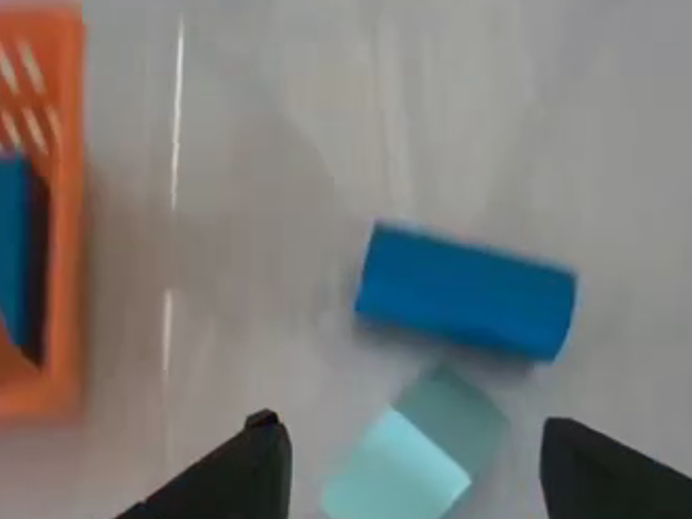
Question: fingers to the pale teal block at (394, 486) how far
(in mm)
Answer: 84

Question: How far are the gripper fingertips from the medium blue round bar at (467, 297) in mm?
Answer: 99

